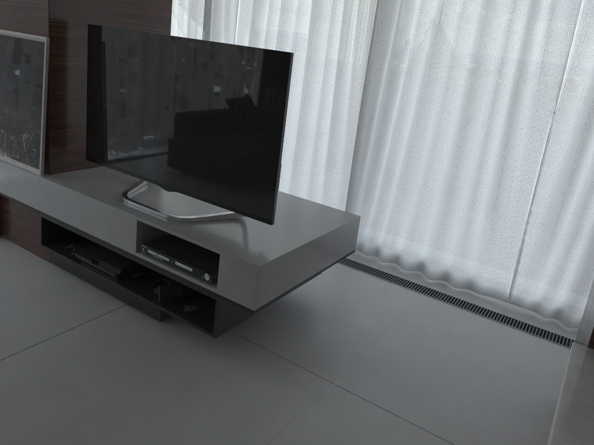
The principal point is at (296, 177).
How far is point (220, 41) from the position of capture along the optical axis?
12.7 ft

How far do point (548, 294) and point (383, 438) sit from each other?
4.88 ft

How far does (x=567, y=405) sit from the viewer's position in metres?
0.93

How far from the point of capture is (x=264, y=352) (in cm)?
226

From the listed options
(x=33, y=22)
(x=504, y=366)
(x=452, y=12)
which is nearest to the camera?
(x=504, y=366)

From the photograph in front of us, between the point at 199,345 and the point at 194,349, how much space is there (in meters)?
0.04

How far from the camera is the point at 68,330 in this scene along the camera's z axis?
2241mm

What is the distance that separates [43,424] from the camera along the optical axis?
1.72 meters

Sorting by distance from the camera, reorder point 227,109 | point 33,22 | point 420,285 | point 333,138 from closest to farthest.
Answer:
point 227,109 < point 33,22 < point 420,285 < point 333,138

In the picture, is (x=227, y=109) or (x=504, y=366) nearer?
(x=227, y=109)

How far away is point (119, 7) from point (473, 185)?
87.4 inches

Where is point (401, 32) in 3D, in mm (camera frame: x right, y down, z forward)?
(612, -852, 3014)

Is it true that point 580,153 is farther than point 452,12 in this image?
No

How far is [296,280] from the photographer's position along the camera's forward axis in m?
2.21

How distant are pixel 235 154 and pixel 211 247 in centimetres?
40

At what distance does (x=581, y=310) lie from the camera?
2.75m

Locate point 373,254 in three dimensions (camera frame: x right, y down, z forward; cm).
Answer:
(51, 51, 341)

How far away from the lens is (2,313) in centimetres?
230

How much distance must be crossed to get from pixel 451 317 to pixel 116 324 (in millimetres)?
1712

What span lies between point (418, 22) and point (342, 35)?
1.63ft

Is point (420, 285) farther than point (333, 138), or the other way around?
point (333, 138)

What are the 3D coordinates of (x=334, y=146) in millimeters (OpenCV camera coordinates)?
(255, -201, 3436)

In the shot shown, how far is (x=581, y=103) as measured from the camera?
104 inches
